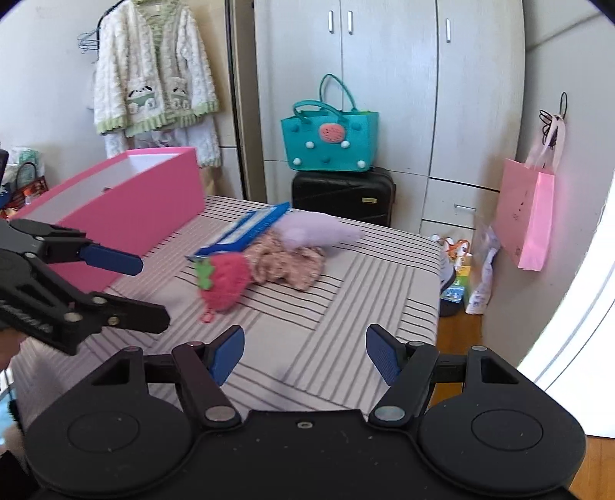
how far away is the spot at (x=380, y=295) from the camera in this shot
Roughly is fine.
About 0.29 m from the camera.
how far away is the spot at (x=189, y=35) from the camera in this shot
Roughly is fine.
About 0.87 m from the camera.
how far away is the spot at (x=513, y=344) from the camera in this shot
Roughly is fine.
About 0.67 m from the camera.
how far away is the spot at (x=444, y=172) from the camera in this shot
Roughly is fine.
About 0.97 m from the camera.
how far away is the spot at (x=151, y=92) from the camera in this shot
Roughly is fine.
About 0.87 m from the camera.
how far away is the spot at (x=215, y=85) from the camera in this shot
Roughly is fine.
About 1.13 m from the camera.
